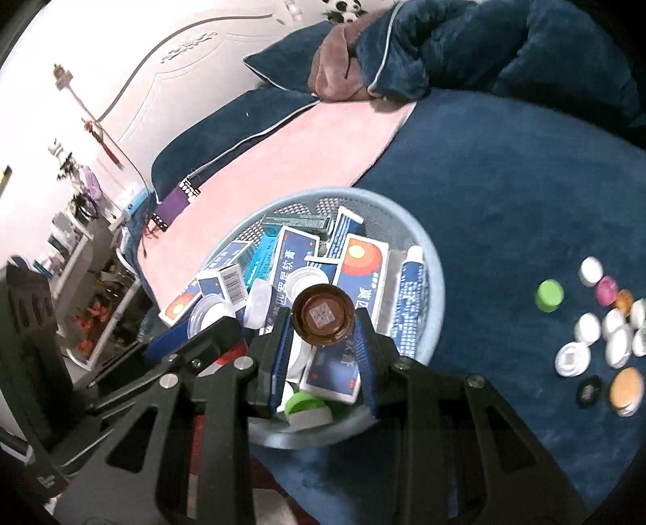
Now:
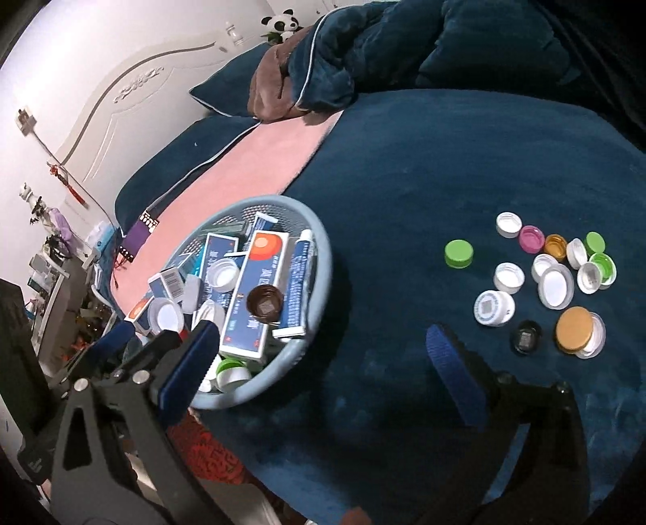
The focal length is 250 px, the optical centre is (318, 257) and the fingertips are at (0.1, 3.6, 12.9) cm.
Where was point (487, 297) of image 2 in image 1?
[571, 349]
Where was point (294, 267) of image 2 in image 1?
[407, 295]
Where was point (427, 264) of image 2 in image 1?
[515, 301]
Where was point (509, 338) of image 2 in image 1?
[577, 391]
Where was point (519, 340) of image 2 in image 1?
[582, 393]
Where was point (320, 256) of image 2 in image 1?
[433, 284]
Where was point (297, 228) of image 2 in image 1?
[397, 239]
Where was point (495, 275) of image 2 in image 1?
[577, 325]
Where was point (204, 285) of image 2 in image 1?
[276, 294]
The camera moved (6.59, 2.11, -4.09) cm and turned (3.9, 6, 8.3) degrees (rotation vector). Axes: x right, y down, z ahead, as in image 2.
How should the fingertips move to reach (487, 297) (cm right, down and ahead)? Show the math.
In image 1: (571, 349)
Lens distortion: too large to triangulate
Estimated depth ~ 17.7 cm
Right of the camera ~ 14.6 cm
Down from the camera ~ 3.5 cm
From the fingertips = (right, down, depth) - fingertips = (14.6, 3.5, 17.7) - (0.1, 3.6, 12.9) = (14.5, -0.1, 4.8) cm
Between the fingers? no
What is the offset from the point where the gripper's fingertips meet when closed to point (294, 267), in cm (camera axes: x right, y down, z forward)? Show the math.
In image 1: (407, 295)
Lens distortion: small
Without the rotation = (407, 295) rotated by (-3.9, -6, -8.3) degrees = (385, 300)
Shift in x = 385 - 294 = 91 px
Pixels from centre = 385 - 318 = 67 px
Depth = (focal length * move right - pixels from centre * move ahead) / shift = (250 * 6.59 - 67 * (-4.09)) / 91 = (1647.5 - (-274.03)) / 91 = 1921.53 / 91 = 21.1 cm
Right of the camera = (x - centre x) * depth / focal length = (294 - 318) * 21.1 / 250 = -2.0 cm
Down from the camera = (y - centre y) * depth / focal length = (267 - 257) * 21.1 / 250 = 0.8 cm
From the fingertips = (right, down, depth) - fingertips = (-2.0, 0.8, 21.1) - (0.1, 3.6, 12.9) = (-2.1, -2.8, 8.2) cm
Between the fingers? no
